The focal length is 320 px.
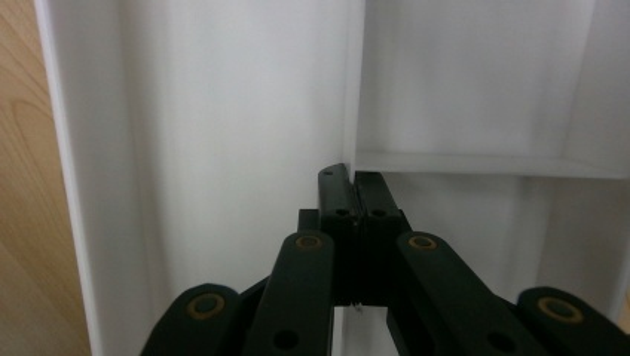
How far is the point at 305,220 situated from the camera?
9.2 centimetres

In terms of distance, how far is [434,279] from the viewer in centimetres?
6.1

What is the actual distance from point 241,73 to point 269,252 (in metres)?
0.08

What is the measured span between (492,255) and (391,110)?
0.09m

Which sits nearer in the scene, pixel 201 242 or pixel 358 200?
pixel 358 200

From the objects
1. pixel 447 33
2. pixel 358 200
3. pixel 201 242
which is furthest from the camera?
pixel 201 242

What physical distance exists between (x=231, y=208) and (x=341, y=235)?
0.07 metres

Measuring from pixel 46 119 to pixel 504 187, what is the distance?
191mm

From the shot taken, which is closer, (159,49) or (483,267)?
(159,49)

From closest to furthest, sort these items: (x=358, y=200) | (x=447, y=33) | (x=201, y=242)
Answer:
(x=358, y=200)
(x=447, y=33)
(x=201, y=242)

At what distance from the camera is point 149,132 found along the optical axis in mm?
125

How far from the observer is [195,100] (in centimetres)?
11.9

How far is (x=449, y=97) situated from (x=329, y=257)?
9.0 cm

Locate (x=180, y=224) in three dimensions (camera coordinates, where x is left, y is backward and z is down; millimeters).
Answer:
(59, -142, 21)

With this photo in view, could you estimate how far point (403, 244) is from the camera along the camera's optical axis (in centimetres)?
7.2

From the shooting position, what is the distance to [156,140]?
0.414 feet

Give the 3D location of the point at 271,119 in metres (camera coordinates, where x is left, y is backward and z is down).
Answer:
(0.017, -0.124, -0.022)

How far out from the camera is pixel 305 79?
0.12m

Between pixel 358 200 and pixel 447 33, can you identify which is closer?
pixel 358 200

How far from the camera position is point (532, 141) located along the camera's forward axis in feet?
0.44

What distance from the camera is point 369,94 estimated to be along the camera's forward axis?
12.4 centimetres

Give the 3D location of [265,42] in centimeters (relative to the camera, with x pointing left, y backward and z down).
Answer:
(1.7, -11.1, -4.7)

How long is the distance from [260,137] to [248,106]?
0.01 meters
